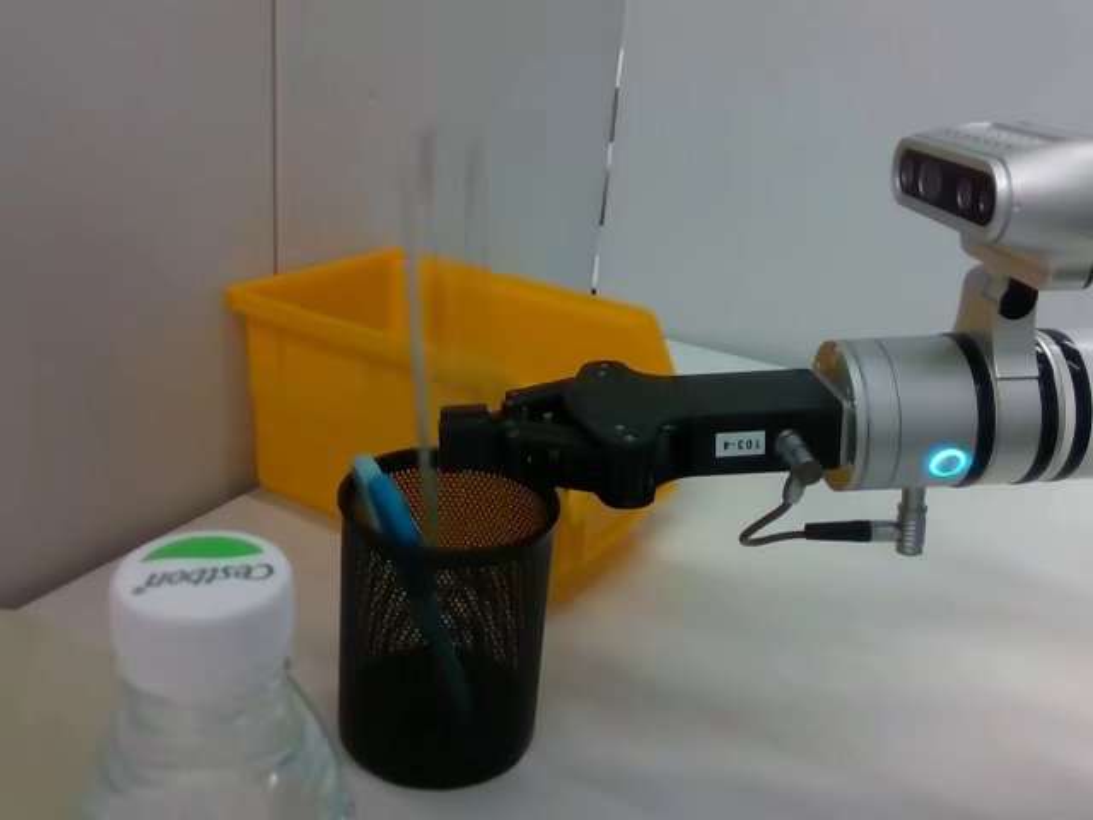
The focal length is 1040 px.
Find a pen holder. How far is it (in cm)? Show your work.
Pixel: (403, 726)
Edge pixels: (340, 630), (542, 630)
Size in pixels = 542 - 340 = 202 px
Real size ≈ 7.5 cm
Depth = focal length · real size / size in pixels = 1040 · 7.5 / 202 = 38.6 cm
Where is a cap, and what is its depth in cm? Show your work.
Pixel: (202, 602)
Edge pixels: (111, 616), (294, 616)
Size in pixels = 294 - 111 = 183 px
Real size ≈ 3.1 cm
Depth = focal length · real size / size in pixels = 1040 · 3.1 / 183 = 17.6 cm
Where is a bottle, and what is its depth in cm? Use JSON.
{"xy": [217, 738], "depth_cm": 19.5}
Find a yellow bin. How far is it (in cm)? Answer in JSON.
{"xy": [328, 340], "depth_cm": 51.8}
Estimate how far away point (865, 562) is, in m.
0.58
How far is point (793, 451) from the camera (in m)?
0.37
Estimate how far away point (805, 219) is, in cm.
85.4
